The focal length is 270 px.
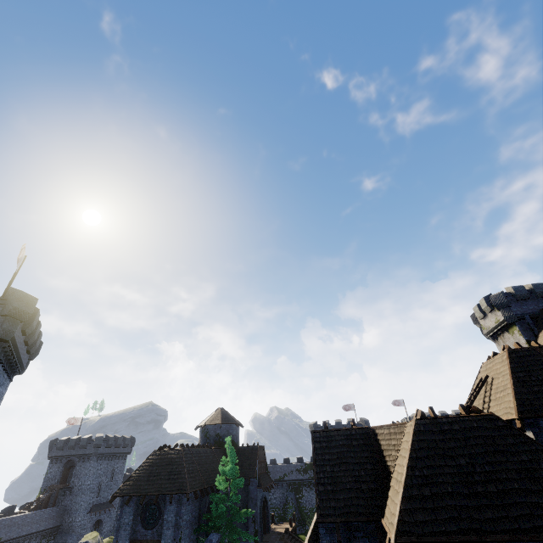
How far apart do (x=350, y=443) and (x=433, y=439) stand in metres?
4.22

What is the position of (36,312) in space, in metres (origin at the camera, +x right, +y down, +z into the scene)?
(-18.00, 3.16, 20.83)

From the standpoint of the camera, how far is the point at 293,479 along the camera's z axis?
5400 centimetres

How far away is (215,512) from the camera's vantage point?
75.7ft

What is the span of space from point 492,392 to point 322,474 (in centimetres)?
981

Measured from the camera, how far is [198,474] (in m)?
25.6

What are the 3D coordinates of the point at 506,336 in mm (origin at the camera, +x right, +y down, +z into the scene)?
(29675, 8210, 34344)

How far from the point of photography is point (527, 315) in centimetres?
3219

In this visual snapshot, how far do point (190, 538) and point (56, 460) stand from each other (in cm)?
4763

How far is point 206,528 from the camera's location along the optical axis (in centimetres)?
2311

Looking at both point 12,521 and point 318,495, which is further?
point 12,521

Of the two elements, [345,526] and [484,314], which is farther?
[484,314]

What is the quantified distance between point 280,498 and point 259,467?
2786cm

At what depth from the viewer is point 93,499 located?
163 feet

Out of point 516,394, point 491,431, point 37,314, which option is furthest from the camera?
point 37,314

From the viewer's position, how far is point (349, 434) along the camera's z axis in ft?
45.1

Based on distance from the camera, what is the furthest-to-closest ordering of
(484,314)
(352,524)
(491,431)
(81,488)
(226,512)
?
(81,488)
(484,314)
(226,512)
(352,524)
(491,431)

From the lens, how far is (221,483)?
24.9 m

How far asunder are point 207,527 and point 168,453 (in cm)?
682

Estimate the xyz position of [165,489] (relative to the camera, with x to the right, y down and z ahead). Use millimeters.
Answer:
(-9002, 18470, 22953)

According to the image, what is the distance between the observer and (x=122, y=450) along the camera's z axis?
2264 inches

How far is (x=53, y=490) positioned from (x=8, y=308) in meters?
50.4
